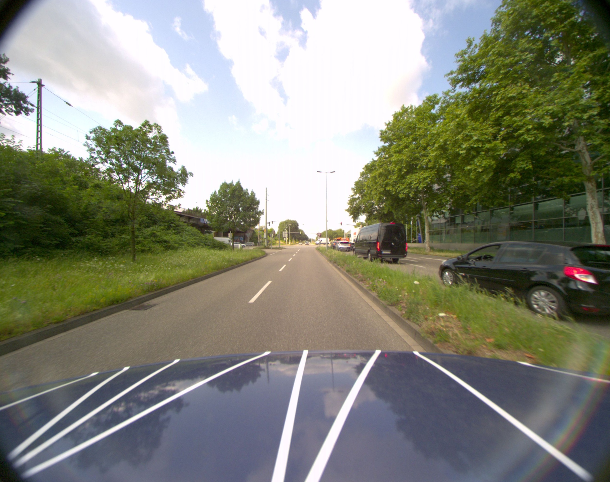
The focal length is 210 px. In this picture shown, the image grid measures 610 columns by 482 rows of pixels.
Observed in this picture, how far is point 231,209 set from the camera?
93.0ft

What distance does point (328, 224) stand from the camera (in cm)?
2477

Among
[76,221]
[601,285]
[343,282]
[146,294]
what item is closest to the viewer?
[601,285]

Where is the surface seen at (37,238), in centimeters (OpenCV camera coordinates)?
(-1225, -23, 977)

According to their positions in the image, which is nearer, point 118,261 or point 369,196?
point 118,261

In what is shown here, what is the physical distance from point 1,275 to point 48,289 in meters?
2.04

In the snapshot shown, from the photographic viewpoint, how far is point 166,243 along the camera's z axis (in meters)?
16.7

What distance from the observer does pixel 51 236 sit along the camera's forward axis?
33.2 ft

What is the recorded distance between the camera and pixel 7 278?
22.8ft

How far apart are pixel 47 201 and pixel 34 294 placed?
307 inches

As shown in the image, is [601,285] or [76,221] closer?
[601,285]

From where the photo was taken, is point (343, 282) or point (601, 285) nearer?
point (601, 285)

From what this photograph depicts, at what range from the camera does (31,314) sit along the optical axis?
456 cm

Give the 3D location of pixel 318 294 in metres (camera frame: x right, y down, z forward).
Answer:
(0.41, 1.69, 7.03)

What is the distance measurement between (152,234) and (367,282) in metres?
17.0

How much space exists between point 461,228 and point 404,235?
2933cm

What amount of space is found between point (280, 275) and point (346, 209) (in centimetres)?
3249

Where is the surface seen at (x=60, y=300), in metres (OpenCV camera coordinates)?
(-6.33, 1.48, 5.52)

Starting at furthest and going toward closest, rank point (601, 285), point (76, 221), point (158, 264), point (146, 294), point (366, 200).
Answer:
point (366, 200), point (76, 221), point (158, 264), point (146, 294), point (601, 285)

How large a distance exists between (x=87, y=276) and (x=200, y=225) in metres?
44.2

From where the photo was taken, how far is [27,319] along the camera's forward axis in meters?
3.97

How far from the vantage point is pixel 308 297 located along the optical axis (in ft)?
22.3

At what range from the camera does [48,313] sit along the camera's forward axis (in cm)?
445
